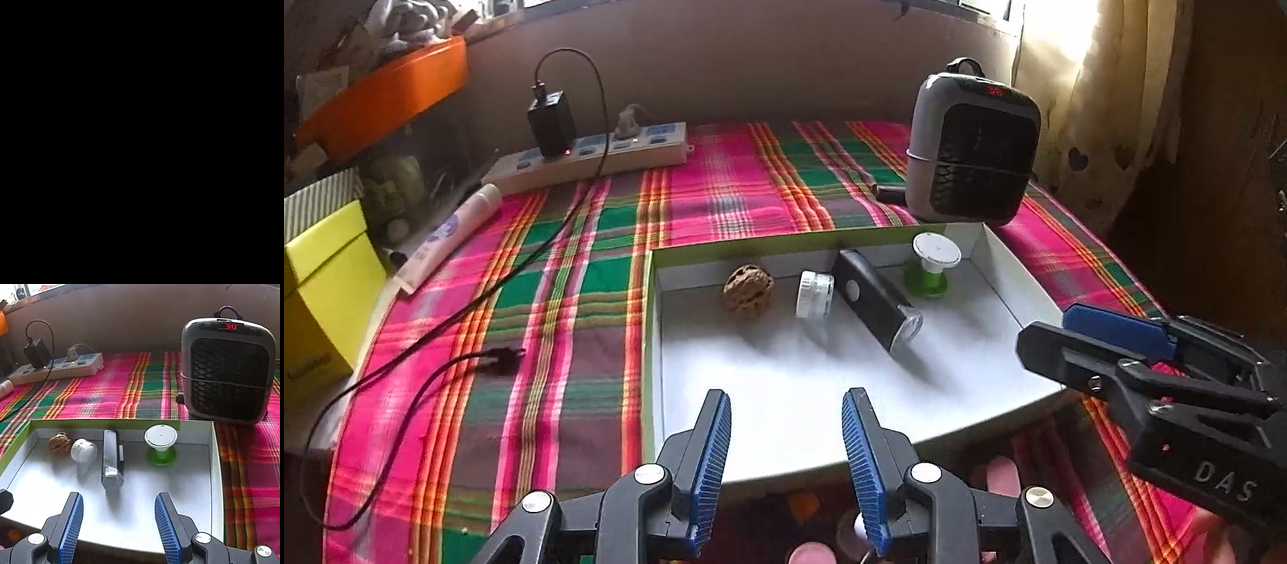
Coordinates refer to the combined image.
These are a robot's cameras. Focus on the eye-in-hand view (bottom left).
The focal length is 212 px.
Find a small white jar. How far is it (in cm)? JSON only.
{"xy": [83, 451], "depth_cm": 23.4}
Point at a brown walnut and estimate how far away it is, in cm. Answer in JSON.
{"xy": [59, 442], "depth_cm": 25.1}
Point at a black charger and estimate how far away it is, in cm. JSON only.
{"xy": [38, 353], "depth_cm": 44.5}
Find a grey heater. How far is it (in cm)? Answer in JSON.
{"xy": [227, 370], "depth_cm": 20.5}
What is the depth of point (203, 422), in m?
0.217
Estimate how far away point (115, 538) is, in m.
0.177
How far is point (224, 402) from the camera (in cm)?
23.1
